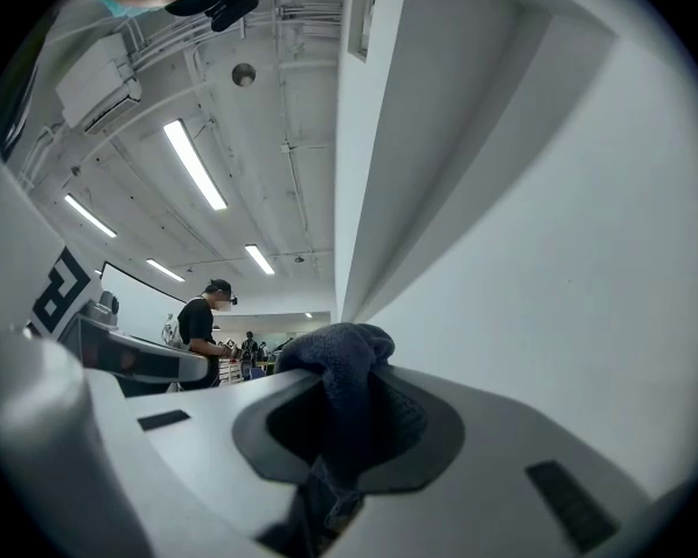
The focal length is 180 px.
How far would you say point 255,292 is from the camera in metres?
5.02

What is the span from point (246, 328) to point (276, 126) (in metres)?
5.92

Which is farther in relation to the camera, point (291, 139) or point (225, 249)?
point (225, 249)

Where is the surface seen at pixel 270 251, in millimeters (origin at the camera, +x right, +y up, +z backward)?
(-1751, 607, -3710)

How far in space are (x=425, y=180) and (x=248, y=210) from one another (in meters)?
3.04

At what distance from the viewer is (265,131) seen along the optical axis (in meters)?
1.44

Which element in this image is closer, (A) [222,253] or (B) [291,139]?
(B) [291,139]

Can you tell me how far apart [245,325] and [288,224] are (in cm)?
437.0

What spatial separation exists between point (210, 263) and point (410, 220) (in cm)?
507.3

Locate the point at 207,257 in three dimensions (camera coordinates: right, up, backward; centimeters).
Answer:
(-349.9, 52.7, -367.3)

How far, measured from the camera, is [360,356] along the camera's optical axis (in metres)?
0.09

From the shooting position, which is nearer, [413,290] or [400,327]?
[413,290]

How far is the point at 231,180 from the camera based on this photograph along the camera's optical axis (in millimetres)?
1971

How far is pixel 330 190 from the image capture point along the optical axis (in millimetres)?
2228

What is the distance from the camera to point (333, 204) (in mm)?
2488

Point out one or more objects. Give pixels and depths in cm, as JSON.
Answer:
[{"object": "cloth", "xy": [340, 357], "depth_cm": 9.0}]

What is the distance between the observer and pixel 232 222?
9.085ft

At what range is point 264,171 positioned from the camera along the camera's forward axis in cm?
193.1
